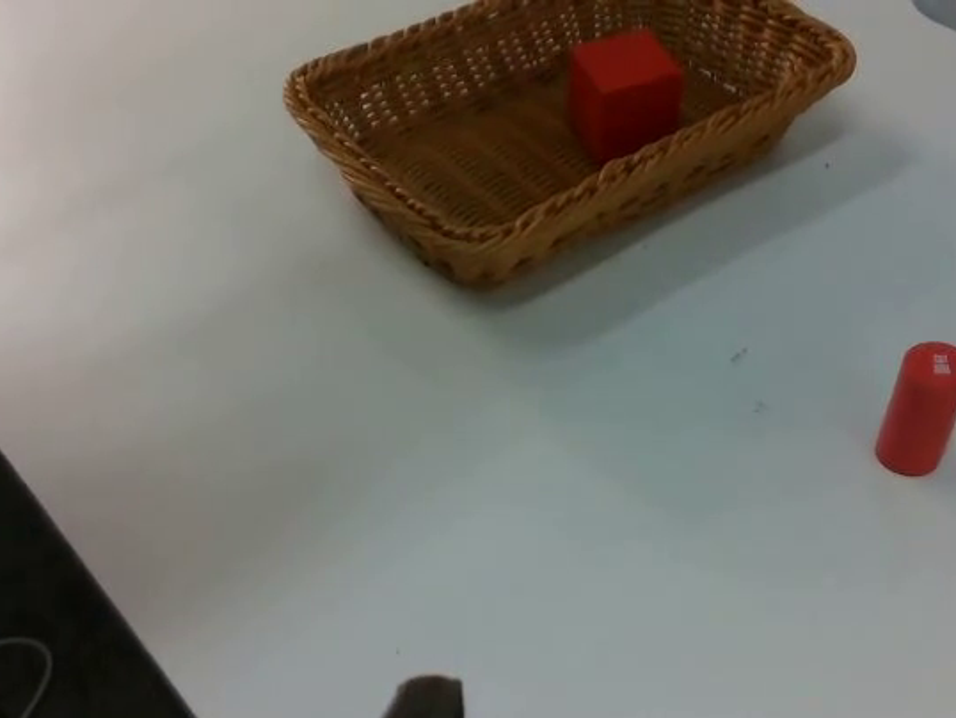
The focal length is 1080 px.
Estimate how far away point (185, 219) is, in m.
0.642
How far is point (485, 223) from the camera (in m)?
0.603
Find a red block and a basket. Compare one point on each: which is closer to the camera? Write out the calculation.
Red block: pixel (626, 80), depth ≈ 59.9 cm
Basket: pixel (441, 123), depth ≈ 66.9 cm
Comparison: 59.9 < 66.9
Answer: red block
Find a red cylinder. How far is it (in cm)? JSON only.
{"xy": [939, 372], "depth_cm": 45.6}
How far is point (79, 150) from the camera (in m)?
0.692
